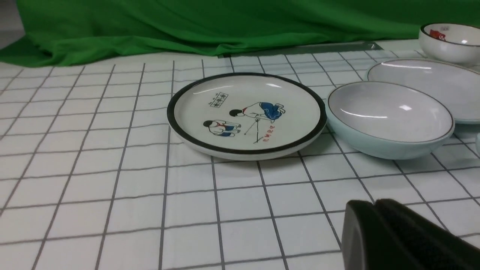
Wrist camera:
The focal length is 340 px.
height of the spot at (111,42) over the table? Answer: approximately 24mm
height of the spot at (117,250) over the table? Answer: approximately 0mm
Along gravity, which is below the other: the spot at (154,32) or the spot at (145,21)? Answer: the spot at (154,32)
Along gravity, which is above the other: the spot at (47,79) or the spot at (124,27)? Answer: the spot at (124,27)
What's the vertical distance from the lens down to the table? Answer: approximately 233mm
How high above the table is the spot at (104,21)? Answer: approximately 56mm
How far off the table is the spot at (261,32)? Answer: approximately 26mm
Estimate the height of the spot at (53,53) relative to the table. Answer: approximately 18mm
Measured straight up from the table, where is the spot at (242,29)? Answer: approximately 34mm
